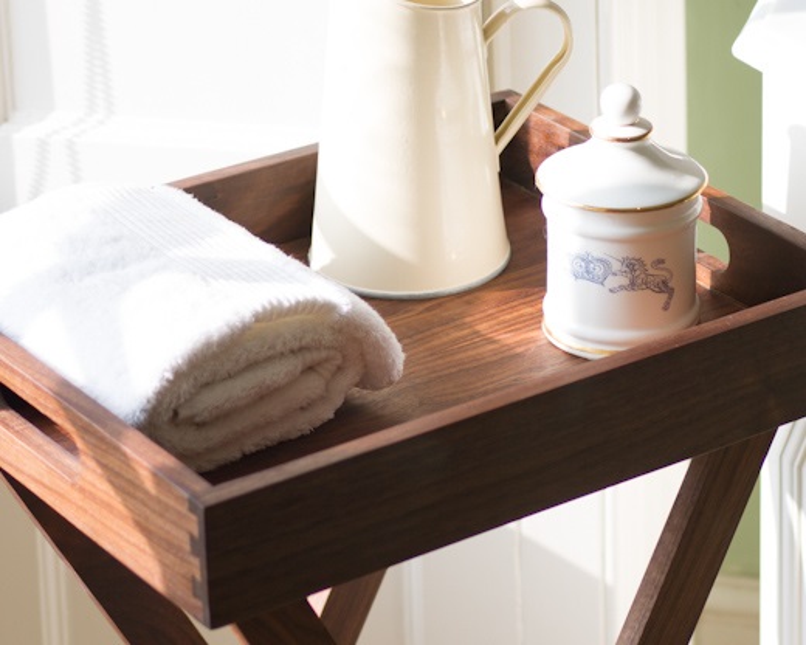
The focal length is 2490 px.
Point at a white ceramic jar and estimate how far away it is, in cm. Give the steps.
Location: (620, 233)
Edge pixels: (608, 354), (626, 87)
Span in the image = √((626 − 608)² + (354 − 87)²) = 268 px
Real span ≈ 15.1 cm
Distance = focal length × real span ÷ span in the image = 2490 × 15.1 ÷ 268 = 140.3 cm
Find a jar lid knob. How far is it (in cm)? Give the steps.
Location: (620, 115)
Edge pixels: (617, 82), (623, 140)
Span in the image = √((623 − 617)² + (140 − 82)²) = 58 px
Real span ≈ 3.2 cm
Distance = focal length × real span ÷ span in the image = 2490 × 3.2 ÷ 58 = 137.4 cm
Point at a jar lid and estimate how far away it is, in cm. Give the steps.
Location: (620, 163)
Edge pixels: (543, 162), (701, 166)
Span in the image = √((701 − 543)² + (166 − 162)²) = 158 px
Real span ≈ 8.9 cm
Distance = focal length × real span ÷ span in the image = 2490 × 8.9 ÷ 158 = 140.3 cm
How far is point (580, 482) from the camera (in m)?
1.33
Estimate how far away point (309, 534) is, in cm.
123.4
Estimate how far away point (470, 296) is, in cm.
152.1
